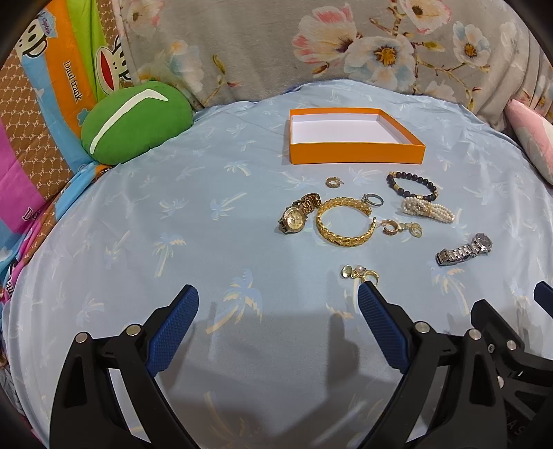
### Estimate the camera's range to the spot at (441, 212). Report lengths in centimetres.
Estimated at 17.5 centimetres.

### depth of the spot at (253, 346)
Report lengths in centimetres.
Roughly 12.2 centimetres.

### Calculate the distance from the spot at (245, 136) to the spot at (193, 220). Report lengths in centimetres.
Best guess: 24.1 centimetres.

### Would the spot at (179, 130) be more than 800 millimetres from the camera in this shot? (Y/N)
N

